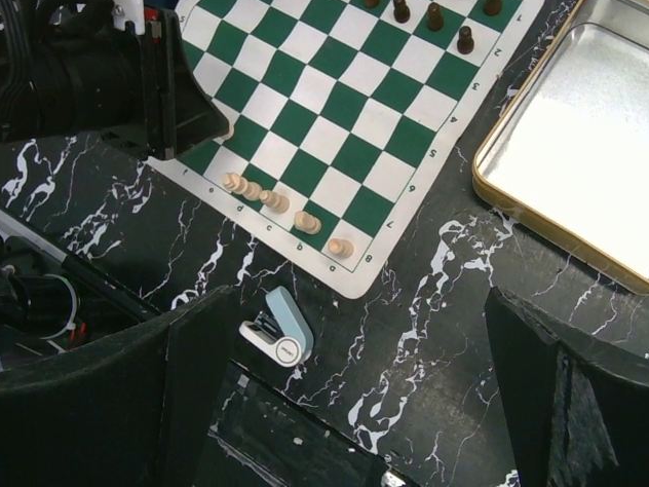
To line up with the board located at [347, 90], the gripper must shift left.
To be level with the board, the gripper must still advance 0.304 m.
